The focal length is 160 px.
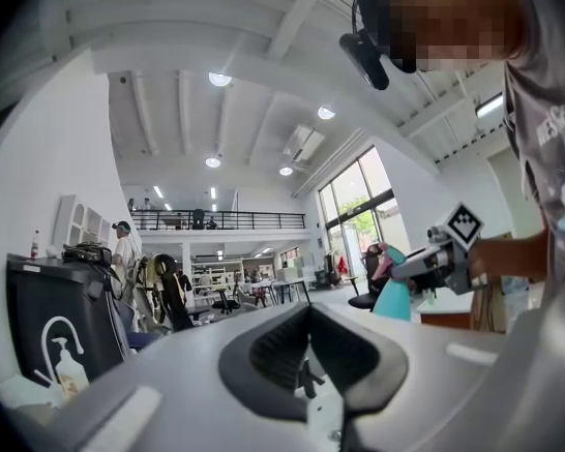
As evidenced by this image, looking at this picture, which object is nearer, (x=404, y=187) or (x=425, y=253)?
(x=425, y=253)

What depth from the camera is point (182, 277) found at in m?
4.331

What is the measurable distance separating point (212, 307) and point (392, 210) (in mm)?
5330

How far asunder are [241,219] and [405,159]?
632.5 centimetres

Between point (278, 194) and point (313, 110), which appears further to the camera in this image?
point (278, 194)

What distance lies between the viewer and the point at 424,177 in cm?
276.0

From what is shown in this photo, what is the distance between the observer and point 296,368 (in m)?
0.079

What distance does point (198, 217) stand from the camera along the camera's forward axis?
6.230m

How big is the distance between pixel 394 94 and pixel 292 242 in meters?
7.166

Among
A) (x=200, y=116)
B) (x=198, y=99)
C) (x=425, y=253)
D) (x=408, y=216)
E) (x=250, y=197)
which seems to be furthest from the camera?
(x=250, y=197)

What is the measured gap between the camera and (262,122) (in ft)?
16.579

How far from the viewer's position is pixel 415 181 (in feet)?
9.805

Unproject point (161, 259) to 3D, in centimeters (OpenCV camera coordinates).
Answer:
(-95.9, 25.8, 109.6)

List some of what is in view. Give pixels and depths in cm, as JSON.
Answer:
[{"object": "bottle", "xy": [392, 297], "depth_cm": 23.2}]

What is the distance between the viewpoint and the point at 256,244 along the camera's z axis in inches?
290.20

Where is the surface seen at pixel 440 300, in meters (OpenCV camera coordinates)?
(1.278, 0.633, 0.834)

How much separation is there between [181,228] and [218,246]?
1.843 meters

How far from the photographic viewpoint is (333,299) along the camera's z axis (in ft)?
13.755
